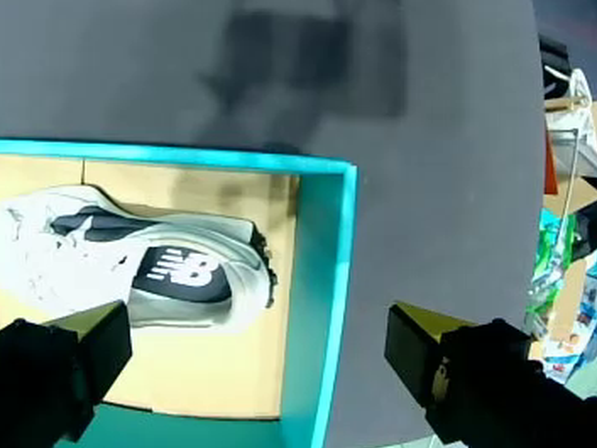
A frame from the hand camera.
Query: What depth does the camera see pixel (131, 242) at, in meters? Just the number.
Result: 0.230
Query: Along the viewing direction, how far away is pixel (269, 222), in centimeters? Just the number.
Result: 34.5
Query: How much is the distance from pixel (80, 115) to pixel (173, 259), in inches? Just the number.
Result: 6.9
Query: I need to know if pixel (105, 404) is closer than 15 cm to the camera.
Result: no
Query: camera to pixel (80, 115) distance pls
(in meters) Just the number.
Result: 0.295
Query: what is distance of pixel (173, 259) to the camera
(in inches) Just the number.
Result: 11.4
